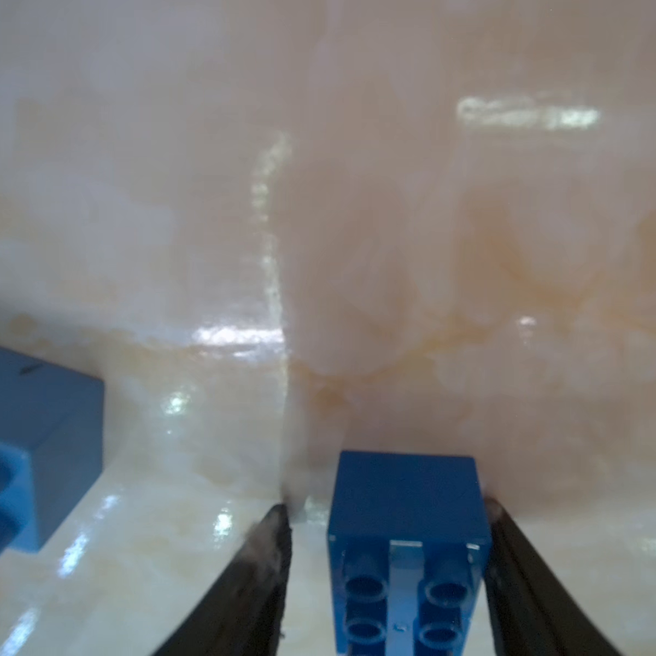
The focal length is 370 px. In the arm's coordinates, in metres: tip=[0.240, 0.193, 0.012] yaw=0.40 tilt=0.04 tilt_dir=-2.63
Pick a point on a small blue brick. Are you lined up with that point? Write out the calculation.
Small blue brick: pixel (409, 536)
Going straight down, the gripper lands at: (383, 527)
Gap right in the image ≈ 0.006 m
Gap up in the image ≈ 0.021 m, ignoring height (the point only appears below the landing spot because of the viewpoint)
Image right, in the arm's axes = (cos(yaw), sin(yaw)) = (cos(0.40), sin(0.40)) = (0.921, 0.389)
Image up, in the arm's axes = (-sin(yaw), cos(yaw)) = (-0.389, 0.921)
Move = gap right × image right + gap up × image up = 0.006 × (0.921, 0.389) + 0.021 × (-0.389, 0.921) = (-0.003, 0.022) m
New position = tip + move = (0.240, 0.193) + (-0.003, 0.022) = (0.237, 0.215) m
Distance to move = √((-0.003)² + 0.022²) = 0.022 m
Lined up (within 0.02 m)? 0.022 ≥ 0.02, so no
